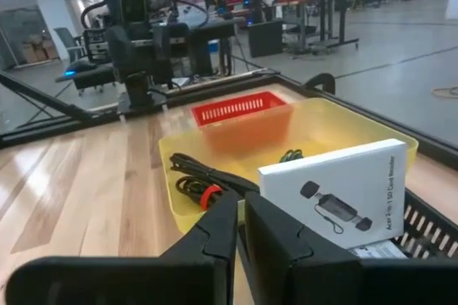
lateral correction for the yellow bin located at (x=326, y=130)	right
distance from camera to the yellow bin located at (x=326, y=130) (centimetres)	41.9
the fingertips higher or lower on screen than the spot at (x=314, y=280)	higher
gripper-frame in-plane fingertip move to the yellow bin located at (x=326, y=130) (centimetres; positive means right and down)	[15.8, 5.7]
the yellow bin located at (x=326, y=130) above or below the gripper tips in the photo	above
